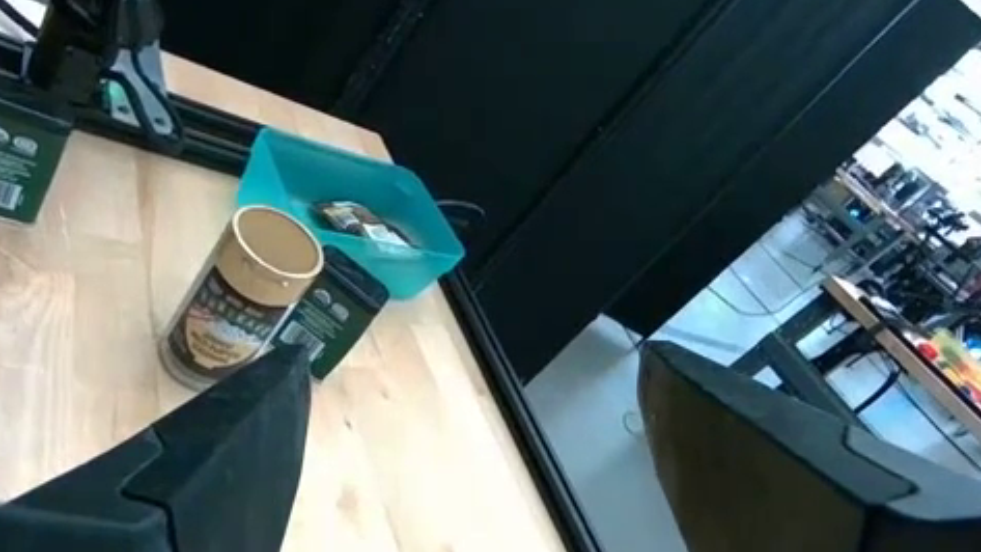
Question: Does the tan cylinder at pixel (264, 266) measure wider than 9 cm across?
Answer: no

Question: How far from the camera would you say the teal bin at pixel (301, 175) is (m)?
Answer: 0.621 m

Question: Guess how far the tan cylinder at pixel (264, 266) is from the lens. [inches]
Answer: 14.2 in

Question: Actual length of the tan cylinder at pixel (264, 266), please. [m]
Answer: 0.119 m

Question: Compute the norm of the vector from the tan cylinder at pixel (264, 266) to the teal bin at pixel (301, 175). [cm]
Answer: 27.3 cm

